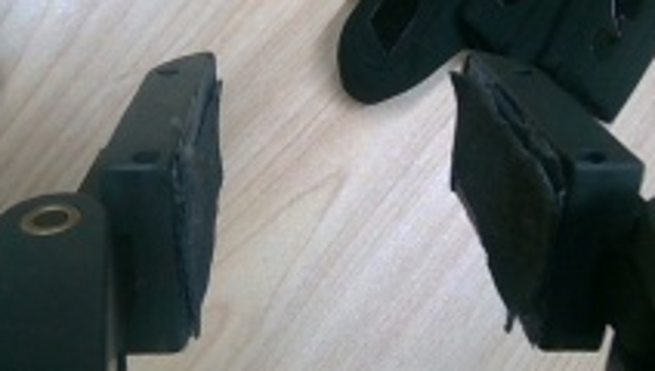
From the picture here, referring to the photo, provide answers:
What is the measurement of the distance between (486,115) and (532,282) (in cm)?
2.6

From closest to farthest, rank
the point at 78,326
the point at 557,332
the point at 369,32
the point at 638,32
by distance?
the point at 78,326 < the point at 557,332 < the point at 369,32 < the point at 638,32

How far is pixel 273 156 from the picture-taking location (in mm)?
192

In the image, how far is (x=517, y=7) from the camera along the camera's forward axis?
19.6 centimetres

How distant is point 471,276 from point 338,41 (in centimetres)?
8.0

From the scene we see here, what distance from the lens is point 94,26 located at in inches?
7.22

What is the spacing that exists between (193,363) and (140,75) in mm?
80

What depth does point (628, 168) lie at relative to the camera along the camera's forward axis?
0.078 meters

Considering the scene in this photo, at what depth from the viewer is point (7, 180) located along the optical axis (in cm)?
17.4

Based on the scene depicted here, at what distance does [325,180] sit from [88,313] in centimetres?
13.5

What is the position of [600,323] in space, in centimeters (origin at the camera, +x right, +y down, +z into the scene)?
(3.4, 1.7, 8.7)

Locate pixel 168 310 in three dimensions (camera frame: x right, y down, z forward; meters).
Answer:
(-0.020, 0.015, 0.084)

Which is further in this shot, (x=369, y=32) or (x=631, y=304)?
(x=369, y=32)

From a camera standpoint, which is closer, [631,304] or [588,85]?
[631,304]

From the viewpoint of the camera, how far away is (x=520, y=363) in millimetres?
203

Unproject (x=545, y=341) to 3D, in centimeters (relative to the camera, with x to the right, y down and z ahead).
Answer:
(2.7, 1.9, 8.8)

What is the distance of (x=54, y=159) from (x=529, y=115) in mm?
134

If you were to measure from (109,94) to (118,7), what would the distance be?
0.026 m

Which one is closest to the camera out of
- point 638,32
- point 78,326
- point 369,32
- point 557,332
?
point 78,326

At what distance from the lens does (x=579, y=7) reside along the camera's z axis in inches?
7.99

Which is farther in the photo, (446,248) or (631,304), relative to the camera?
(446,248)

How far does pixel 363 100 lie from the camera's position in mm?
192

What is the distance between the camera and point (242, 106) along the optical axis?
0.191 metres
